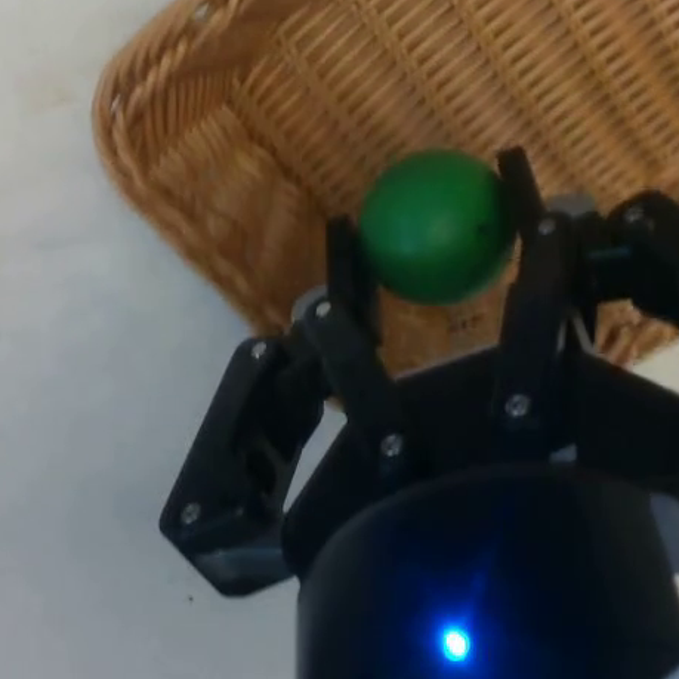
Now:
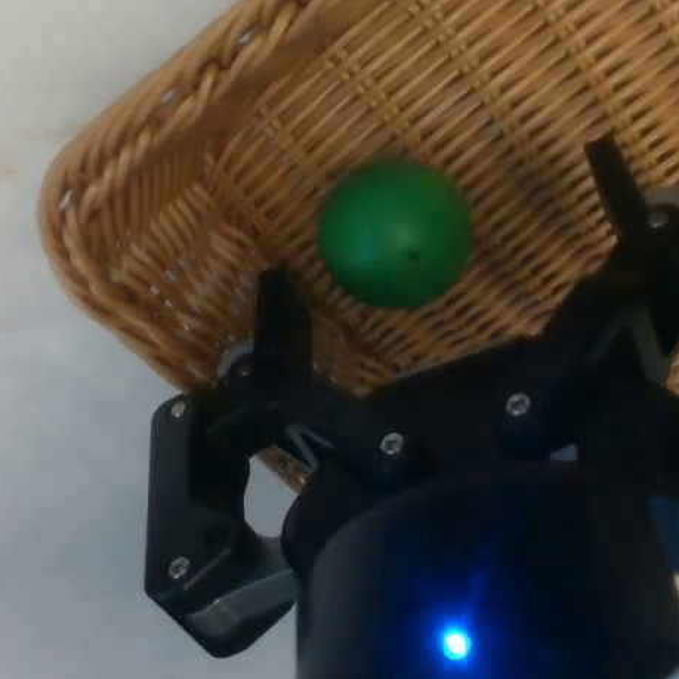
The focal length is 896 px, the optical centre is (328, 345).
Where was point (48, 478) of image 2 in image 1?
[88, 390]
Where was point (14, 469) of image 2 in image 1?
[58, 381]
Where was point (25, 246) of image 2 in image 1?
[75, 168]
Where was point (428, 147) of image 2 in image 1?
[425, 72]
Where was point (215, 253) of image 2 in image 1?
[239, 166]
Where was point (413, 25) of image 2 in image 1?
out of view
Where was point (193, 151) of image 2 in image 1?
[222, 72]
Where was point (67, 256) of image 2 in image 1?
[115, 151]
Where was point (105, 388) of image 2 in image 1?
[141, 303]
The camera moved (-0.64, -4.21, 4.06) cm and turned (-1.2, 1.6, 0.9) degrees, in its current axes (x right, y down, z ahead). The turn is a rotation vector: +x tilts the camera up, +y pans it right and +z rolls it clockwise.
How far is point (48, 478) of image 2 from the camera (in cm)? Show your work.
In image 1: (88, 390)
Lens distortion: small
Without the rotation = (88, 390) rotated by (1.2, -1.6, -0.9) degrees = (62, 375)
Shift in y = 375 − 478 = -103 px
Pixels from centre = 375 − 345 = 30 px
Depth = (focal length × move down − pixels from centre × move ahead) / shift = (896 × (-4.21) − 30 × 4.06) / (-103) = (-3772.16 − 121.8) / (-103) = -3893.96 / (-103) = 37.8 cm
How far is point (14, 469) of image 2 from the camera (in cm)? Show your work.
In image 1: (58, 381)
Lens distortion: small
Without the rotation = (58, 381) rotated by (1.2, -1.6, -0.9) degrees = (31, 367)
Shift in y = 367 − 469 = -102 px
Pixels from centre = 367 − 345 = 22 px
Depth = (focal length × move down − pixels from centre × move ahead) / shift = (896 × (-4.21) − 22 × 4.06) / (-102) = (-3772.16 − 89.32) / (-102) = -3861.48 / (-102) = 37.9 cm
